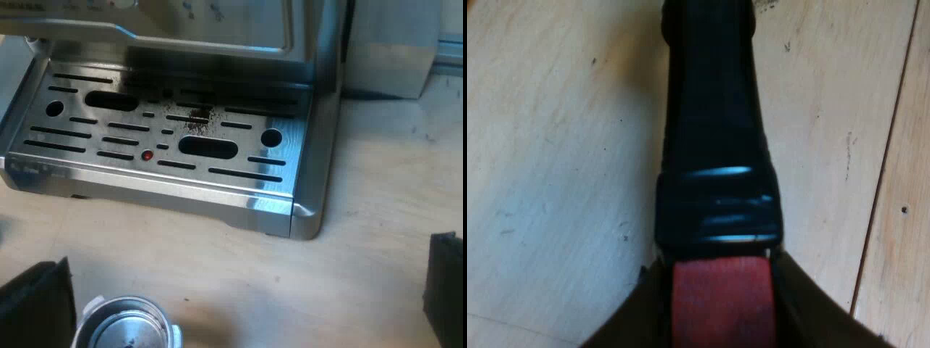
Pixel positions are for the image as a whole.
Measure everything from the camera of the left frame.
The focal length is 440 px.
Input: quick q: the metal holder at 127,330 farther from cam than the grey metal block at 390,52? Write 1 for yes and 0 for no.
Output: 0
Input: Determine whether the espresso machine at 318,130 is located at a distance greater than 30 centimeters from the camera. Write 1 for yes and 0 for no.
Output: 1
